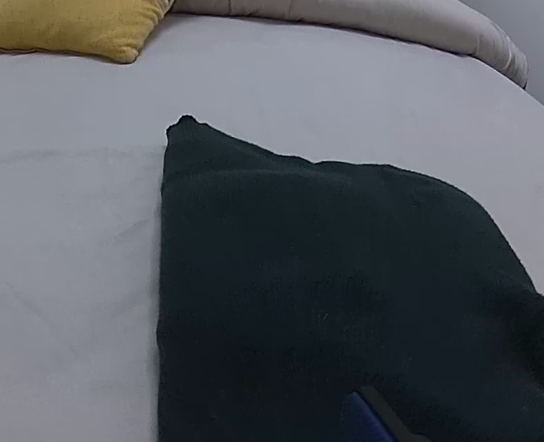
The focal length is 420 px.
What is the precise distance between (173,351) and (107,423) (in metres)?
0.049

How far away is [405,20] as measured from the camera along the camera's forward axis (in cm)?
84.9

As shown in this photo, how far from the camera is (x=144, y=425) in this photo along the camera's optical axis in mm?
170

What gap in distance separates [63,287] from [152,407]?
96 millimetres

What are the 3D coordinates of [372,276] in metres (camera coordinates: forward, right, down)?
(0.219, 0.054, 0.028)

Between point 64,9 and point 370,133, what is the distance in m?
0.490

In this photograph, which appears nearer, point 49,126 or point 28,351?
point 28,351

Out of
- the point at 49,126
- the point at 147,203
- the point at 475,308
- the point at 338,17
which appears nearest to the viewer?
the point at 475,308

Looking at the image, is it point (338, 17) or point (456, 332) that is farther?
point (338, 17)

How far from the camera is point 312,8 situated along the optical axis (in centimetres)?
82.4

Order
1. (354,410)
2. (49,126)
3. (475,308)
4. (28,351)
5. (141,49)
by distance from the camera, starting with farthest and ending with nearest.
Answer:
(141,49) > (49,126) > (475,308) > (28,351) > (354,410)

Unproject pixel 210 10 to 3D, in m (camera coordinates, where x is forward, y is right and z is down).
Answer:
(0.813, -0.106, -0.451)

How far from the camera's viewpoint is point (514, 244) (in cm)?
34.7

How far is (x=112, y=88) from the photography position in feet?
1.525

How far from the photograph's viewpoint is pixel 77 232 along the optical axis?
10.31 inches

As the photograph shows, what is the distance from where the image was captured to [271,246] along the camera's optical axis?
0.729 ft

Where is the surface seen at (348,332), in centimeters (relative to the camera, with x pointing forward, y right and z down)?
(19.0, 3.7, 5.1)

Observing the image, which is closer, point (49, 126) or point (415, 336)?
point (415, 336)

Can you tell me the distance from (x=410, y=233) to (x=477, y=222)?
7.6 cm

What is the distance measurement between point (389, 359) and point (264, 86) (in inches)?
16.46

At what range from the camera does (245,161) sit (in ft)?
0.963

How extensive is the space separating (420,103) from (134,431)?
57.1 centimetres

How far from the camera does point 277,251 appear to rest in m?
0.220
